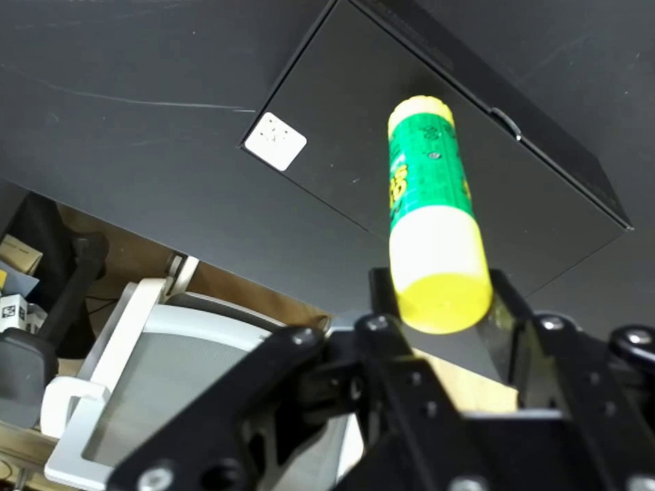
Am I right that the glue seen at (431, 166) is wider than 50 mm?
nope
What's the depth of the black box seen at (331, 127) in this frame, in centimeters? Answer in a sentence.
The black box seen at (331, 127) lies at roughly 25.7 cm from the camera.
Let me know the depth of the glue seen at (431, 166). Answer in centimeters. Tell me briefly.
The glue seen at (431, 166) sits 18.6 cm from the camera.
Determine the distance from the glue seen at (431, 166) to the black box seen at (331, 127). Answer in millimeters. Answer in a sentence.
The black box seen at (331, 127) lies at a distance from the glue seen at (431, 166) of about 87 mm.
